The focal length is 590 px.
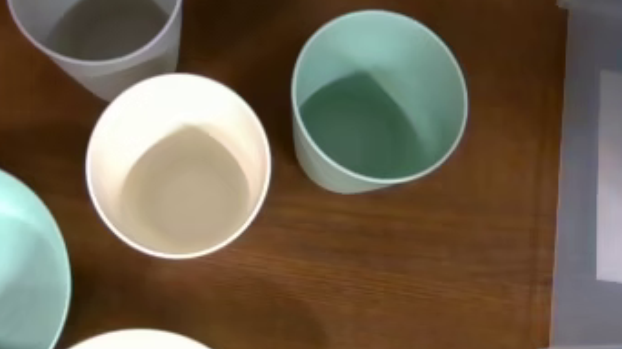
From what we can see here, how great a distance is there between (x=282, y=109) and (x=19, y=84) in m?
0.151

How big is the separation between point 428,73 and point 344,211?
3.56 inches

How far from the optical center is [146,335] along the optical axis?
0.262m

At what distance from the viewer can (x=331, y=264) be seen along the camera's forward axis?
32.5 cm

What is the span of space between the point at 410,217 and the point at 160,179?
0.140 meters

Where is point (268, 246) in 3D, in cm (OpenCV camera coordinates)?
(-2.4, 4.0, 32.3)

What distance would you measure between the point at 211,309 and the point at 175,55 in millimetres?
136

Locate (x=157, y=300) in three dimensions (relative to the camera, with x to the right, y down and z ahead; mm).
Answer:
(-83, 68, 309)

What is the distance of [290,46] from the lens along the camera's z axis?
1.152 feet

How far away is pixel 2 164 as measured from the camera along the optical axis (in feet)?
1.034

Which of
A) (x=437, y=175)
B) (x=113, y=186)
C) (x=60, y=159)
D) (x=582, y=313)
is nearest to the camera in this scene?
(x=113, y=186)

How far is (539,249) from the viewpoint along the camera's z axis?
1.118ft

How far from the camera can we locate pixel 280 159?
33.5 centimetres

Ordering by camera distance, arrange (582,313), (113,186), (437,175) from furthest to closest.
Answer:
(437,175), (582,313), (113,186)

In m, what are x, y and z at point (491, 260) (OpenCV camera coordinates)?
(0.101, 0.049, 0.336)

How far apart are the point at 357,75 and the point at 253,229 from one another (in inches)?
3.94

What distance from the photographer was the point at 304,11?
0.357 metres

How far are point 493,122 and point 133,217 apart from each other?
21.2 centimetres

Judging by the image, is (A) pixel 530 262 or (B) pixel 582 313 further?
(A) pixel 530 262

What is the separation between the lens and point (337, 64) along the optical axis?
303mm

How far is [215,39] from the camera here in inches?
13.65

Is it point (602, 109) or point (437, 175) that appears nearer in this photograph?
point (602, 109)
